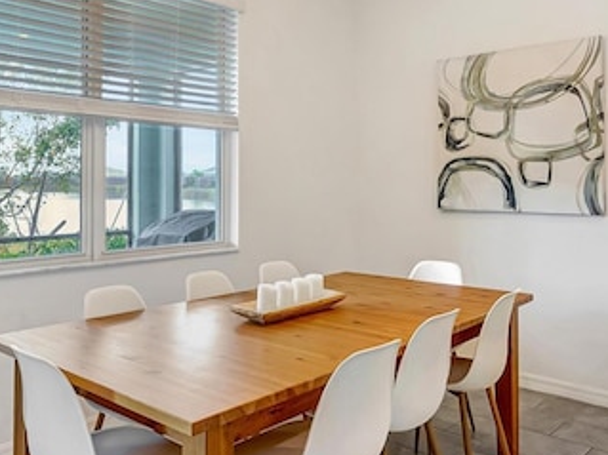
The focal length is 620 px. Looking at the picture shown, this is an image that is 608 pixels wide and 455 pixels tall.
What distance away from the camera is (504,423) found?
2778 mm

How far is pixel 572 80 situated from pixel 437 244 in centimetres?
127

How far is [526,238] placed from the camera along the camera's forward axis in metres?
3.79

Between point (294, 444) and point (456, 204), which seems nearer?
point (294, 444)

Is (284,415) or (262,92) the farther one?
(262,92)

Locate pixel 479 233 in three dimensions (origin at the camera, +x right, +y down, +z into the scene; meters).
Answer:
(1.10, 0.04, 3.98)

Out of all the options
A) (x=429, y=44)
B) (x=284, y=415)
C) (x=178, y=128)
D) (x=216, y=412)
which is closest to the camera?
(x=216, y=412)

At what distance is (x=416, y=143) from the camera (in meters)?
4.26

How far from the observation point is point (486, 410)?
3.38 metres

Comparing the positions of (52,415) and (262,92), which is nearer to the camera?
(52,415)

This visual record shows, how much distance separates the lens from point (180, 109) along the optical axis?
336cm

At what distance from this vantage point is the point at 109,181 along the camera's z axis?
123 inches

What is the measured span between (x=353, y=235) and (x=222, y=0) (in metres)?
1.91

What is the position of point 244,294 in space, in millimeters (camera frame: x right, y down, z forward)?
(-268, 299, 2727)

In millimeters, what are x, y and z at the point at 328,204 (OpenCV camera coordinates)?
(166, -158, 4373)

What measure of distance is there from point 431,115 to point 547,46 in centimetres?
81

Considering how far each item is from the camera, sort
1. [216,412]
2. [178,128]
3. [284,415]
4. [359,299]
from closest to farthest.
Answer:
[216,412] < [284,415] < [359,299] < [178,128]

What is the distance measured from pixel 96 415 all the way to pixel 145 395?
57.0 inches

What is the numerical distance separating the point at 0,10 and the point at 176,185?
126 cm

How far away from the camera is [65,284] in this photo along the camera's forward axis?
2870 millimetres

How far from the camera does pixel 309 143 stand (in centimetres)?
422

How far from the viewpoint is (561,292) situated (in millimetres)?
3682

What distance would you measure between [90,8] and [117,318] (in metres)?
1.62
